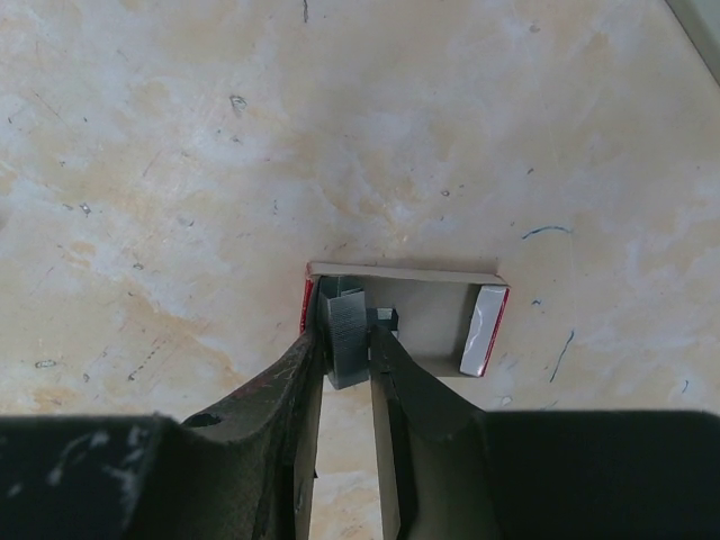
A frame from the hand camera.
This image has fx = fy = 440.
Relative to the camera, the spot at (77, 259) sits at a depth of 13.4 centimeters.
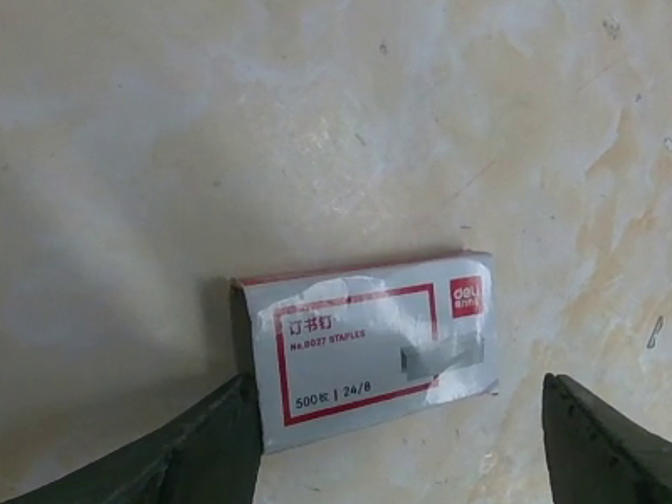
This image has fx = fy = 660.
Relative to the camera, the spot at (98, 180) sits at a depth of 13.8 centimeters.
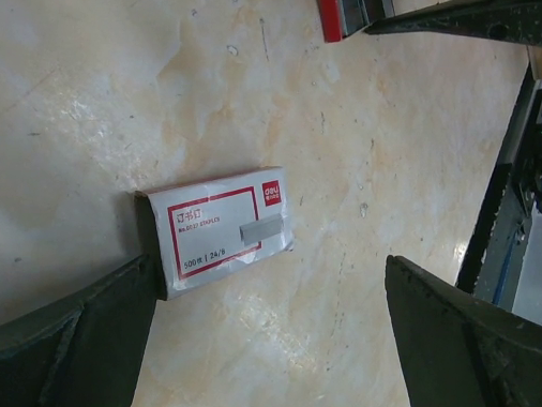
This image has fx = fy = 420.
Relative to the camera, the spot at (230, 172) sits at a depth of 18.2 centimeters.
